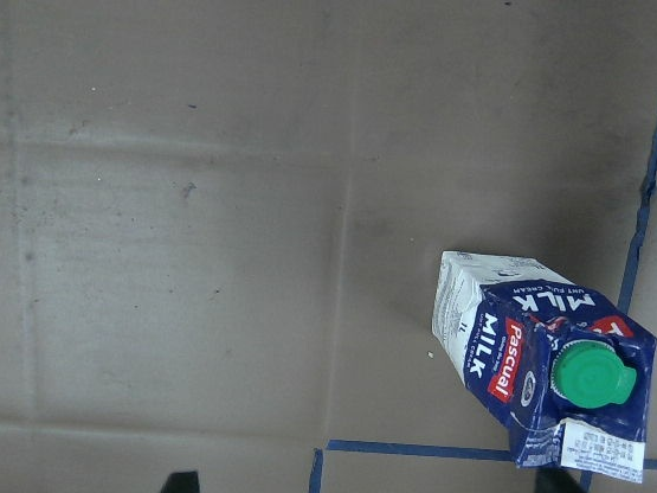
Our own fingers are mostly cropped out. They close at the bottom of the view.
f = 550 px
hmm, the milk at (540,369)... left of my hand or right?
right
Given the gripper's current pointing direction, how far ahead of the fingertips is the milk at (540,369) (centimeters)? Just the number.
9.9
